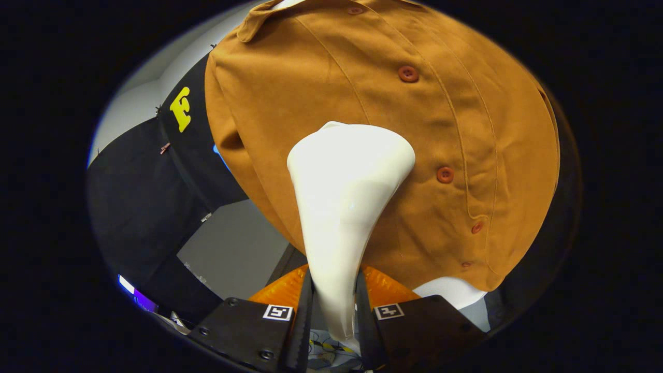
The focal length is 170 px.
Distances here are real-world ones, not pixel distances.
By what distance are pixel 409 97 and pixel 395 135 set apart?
41 mm

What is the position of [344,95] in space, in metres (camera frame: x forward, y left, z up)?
(0.123, -0.007, 0.096)

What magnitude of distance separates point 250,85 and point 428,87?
17.8cm

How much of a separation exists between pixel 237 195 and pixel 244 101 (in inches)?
40.25

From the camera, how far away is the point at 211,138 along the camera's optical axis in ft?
2.49

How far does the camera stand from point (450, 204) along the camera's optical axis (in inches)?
5.48

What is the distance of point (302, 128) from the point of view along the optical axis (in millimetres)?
147

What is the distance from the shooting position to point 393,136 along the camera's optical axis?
12.5 cm

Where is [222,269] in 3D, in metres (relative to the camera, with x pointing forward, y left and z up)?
(0.253, 0.229, -0.177)

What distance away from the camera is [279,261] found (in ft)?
0.72

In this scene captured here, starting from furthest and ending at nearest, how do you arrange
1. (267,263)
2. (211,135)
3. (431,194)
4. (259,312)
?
(211,135) → (267,263) → (431,194) → (259,312)

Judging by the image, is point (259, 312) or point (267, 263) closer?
point (259, 312)

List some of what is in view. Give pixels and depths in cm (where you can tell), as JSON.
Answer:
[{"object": "steamer", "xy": [344, 186]}, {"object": "hanging brown shirt", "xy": [414, 119], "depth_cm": 11.6}, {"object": "buttons", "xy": [407, 73], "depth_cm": 9.4}]

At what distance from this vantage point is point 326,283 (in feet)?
0.35

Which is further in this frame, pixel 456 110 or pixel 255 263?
pixel 255 263

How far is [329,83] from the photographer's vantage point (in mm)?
119

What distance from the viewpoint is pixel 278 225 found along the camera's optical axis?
0.714 feet

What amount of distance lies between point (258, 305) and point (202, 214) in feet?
4.95
